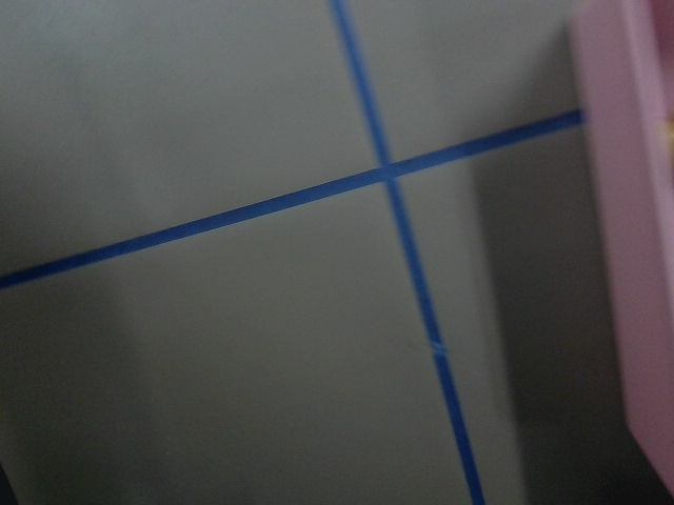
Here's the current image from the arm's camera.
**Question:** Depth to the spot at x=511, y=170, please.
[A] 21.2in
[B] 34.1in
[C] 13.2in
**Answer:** C

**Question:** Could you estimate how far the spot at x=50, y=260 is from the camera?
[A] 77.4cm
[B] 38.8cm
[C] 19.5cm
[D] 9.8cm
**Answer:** B

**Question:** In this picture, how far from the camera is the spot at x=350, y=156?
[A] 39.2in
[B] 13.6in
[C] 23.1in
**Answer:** B

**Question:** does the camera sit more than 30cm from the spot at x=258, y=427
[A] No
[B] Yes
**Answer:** B

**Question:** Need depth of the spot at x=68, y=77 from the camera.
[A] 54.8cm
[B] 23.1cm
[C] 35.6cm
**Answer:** C

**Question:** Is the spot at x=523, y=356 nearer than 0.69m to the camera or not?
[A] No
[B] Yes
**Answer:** B

